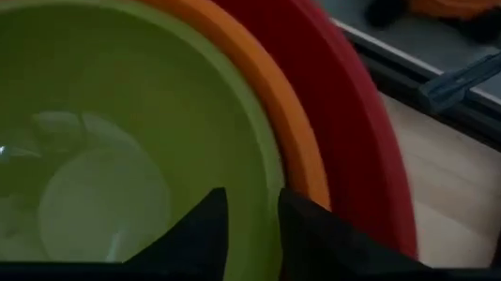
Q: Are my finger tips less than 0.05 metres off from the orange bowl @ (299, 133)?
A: Yep
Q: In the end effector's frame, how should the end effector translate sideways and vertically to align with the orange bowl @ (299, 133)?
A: 0.017 metres right, 0.023 metres up
